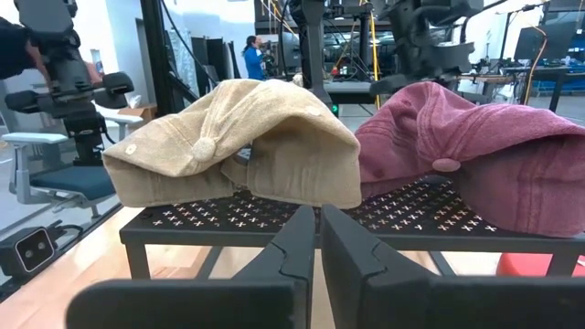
| fingertips to the tan hat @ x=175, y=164 along approach axis | 10cm |
| L/R of the tan hat w.r.t. gripper | left |
